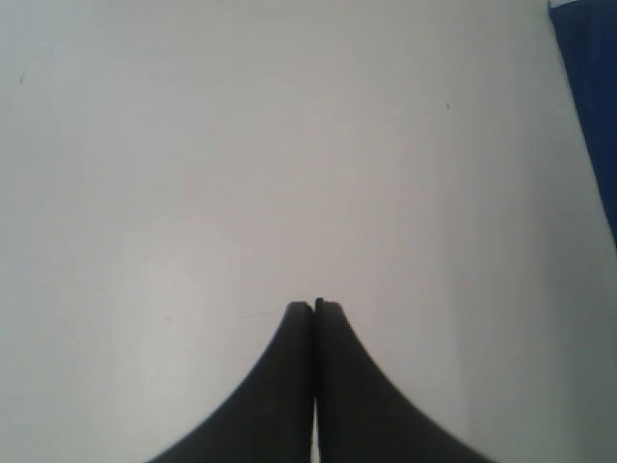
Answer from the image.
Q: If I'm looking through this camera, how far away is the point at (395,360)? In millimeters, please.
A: About 346 millimeters
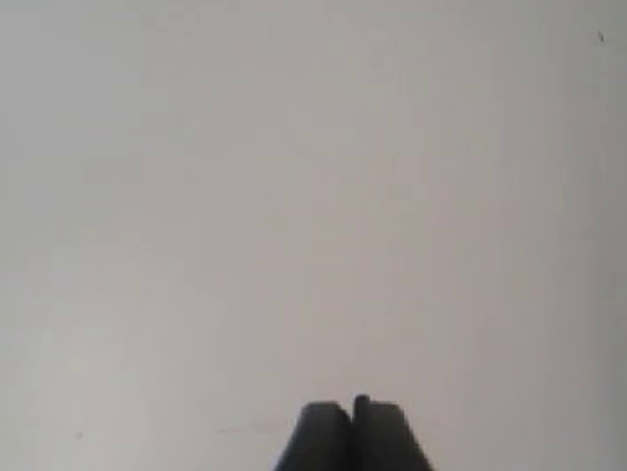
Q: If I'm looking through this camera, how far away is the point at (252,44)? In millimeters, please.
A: About 412 millimeters
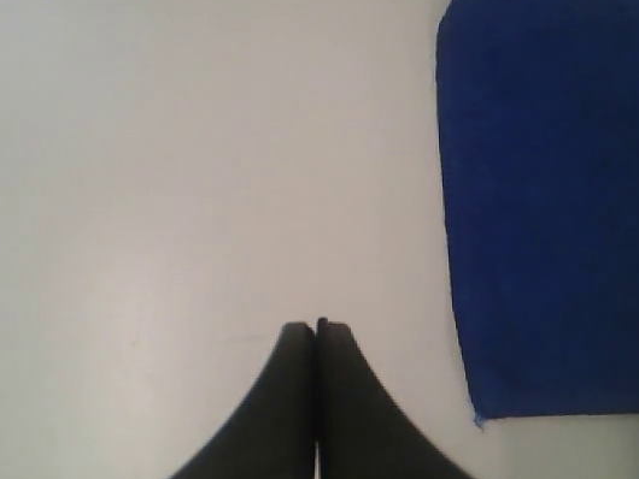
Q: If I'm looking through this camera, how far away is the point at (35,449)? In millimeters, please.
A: About 348 millimeters
